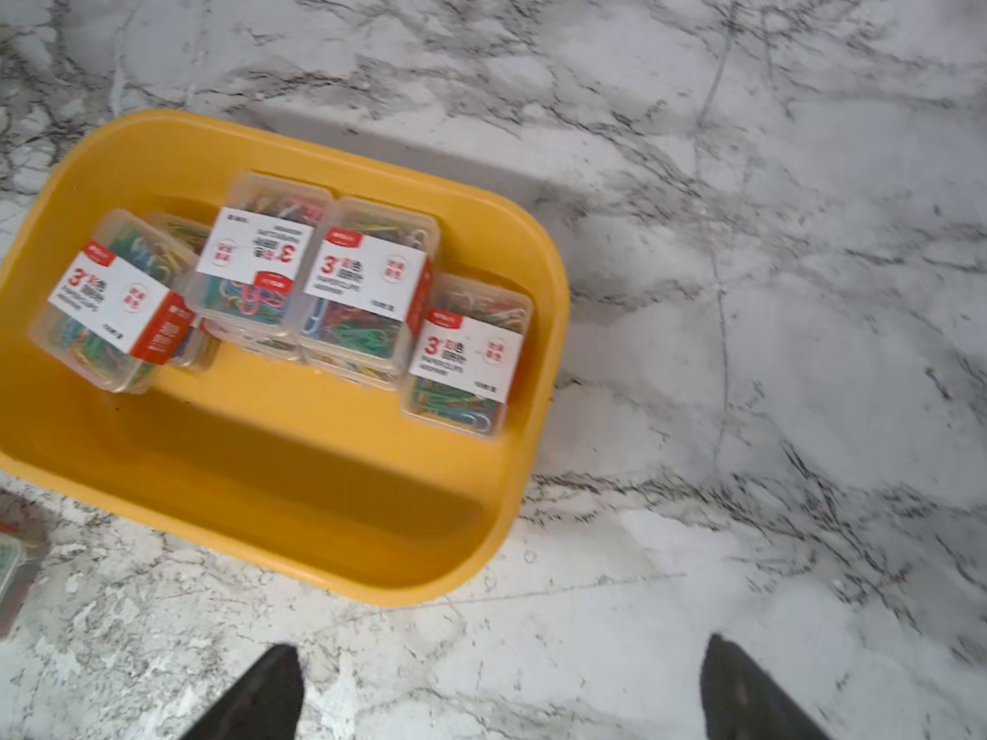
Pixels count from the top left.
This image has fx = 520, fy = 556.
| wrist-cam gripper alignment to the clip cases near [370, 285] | Left: 6.2 cm, then up: 2.0 cm. |
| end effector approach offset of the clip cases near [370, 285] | 16.4 cm. |
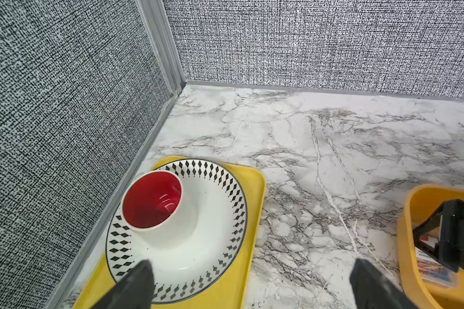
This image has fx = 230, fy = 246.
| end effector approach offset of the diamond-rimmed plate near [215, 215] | 21.0 cm. |
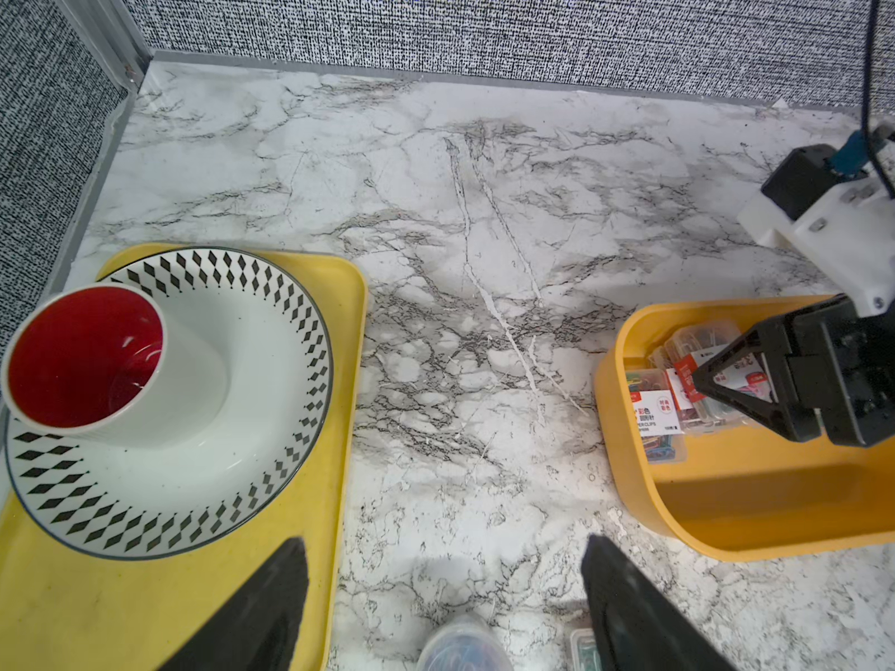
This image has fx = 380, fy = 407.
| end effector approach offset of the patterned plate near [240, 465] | 13.7 cm. |
